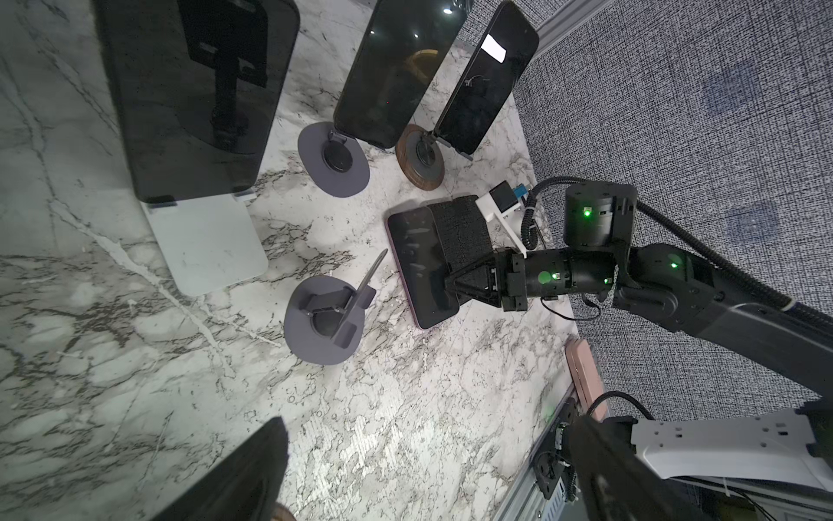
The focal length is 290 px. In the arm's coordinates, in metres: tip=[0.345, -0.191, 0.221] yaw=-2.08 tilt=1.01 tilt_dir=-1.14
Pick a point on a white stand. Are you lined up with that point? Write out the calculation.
White stand: at (204, 229)
Where the gripper would land if lowered vertically: (250, 389)
Gap right in the picture: about -0.053 m
Gap up in the picture: about 0.117 m
Picture right, in the arm's axes = (cos(yaw), sin(yaw)) = (cos(-2.08), sin(-2.08)) = (-0.487, -0.873)
Picture up, in the arm's axes = (-sin(yaw), cos(yaw)) = (0.873, -0.487)
Move = gap right * picture right + gap up * picture up = -0.053 * (-0.487, -0.873) + 0.117 * (0.873, -0.487) = (0.128, -0.011) m
Target = tip + move = (0.345, -0.191) + (0.128, -0.011) = (0.473, -0.202) m
Distance to move = sqrt(0.128^2 + (-0.011)^2) = 0.128 m
Lined up (within 0.02 m)? 0.128 >= 0.02, so no
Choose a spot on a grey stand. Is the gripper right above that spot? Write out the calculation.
Grey stand: at (334, 159)
Where the gripper would land if lowered vertically: (250, 389)
Gap right in the picture: about 0.048 m
Gap up in the picture: about 0.225 m
Picture right, in the arm's axes = (cos(yaw), sin(yaw)) = (cos(-2.08), sin(-2.08)) = (-0.487, -0.873)
Picture up, in the arm's axes = (-sin(yaw), cos(yaw)) = (0.873, -0.487)
Move = gap right * picture right + gap up * picture up = 0.048 * (-0.487, -0.873) + 0.225 * (0.873, -0.487) = (0.173, -0.151) m
Target = tip + move = (0.345, -0.191) + (0.173, -0.151) = (0.518, -0.342) m
Distance to move = sqrt(0.173^2 + (-0.151)^2) = 0.230 m
Lined up (within 0.02 m)? 0.230 >= 0.02, so no
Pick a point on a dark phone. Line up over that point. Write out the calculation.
Dark phone: at (507, 47)
Where the gripper would land if lowered vertically: (250, 389)
Gap right in the picture: about 0.169 m
Gap up in the picture: about 0.339 m
Picture right, in the arm's axes = (cos(yaw), sin(yaw)) = (cos(-2.08), sin(-2.08)) = (-0.487, -0.873)
Picture up, in the arm's axes = (-sin(yaw), cos(yaw)) = (0.873, -0.487)
Move = gap right * picture right + gap up * picture up = 0.169 * (-0.487, -0.873) + 0.339 * (0.873, -0.487) = (0.214, -0.313) m
Target = tip + move = (0.345, -0.191) + (0.214, -0.313) = (0.559, -0.504) m
Distance to move = sqrt(0.214^2 + (-0.313)^2) = 0.379 m
Lined up before moving (within 0.02 m)? 0.379 >= 0.02, so no
